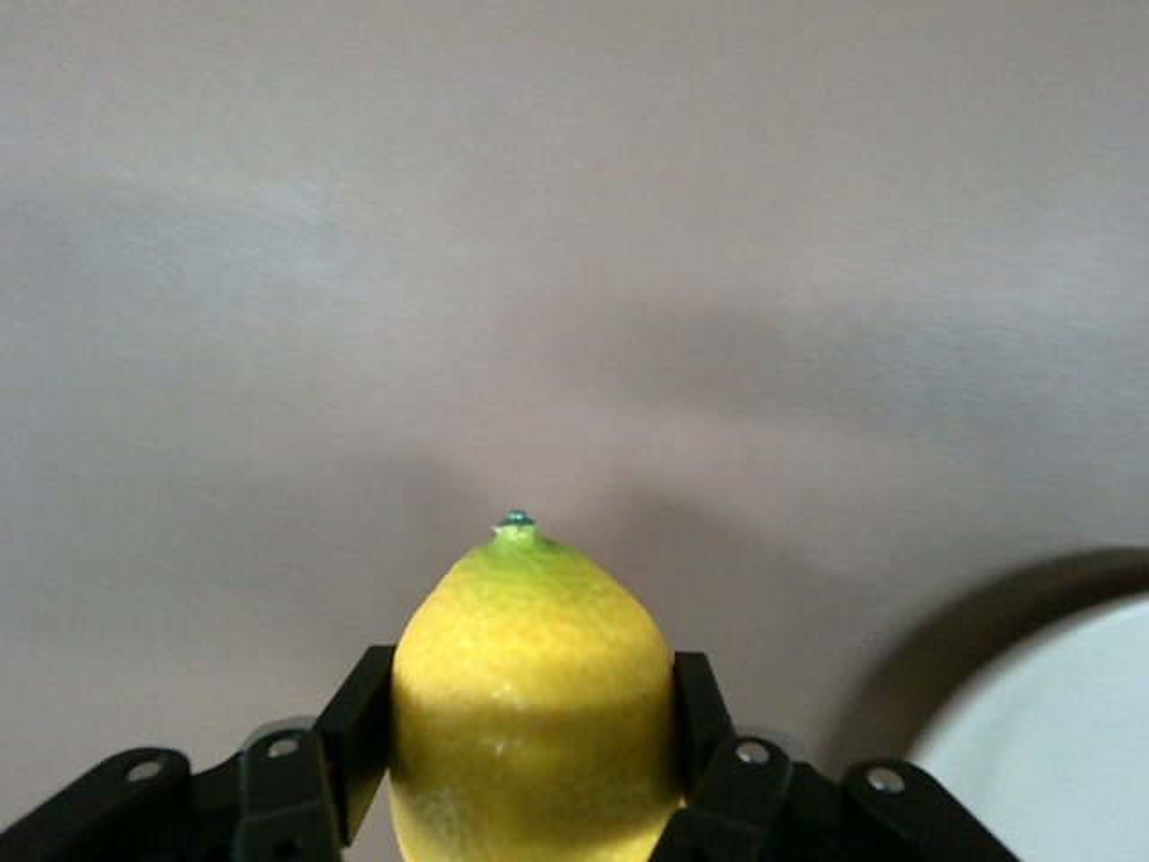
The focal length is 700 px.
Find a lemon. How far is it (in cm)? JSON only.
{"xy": [532, 690], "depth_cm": 12.2}
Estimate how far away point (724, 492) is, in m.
0.217
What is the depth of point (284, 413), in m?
0.217
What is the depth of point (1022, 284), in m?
0.203
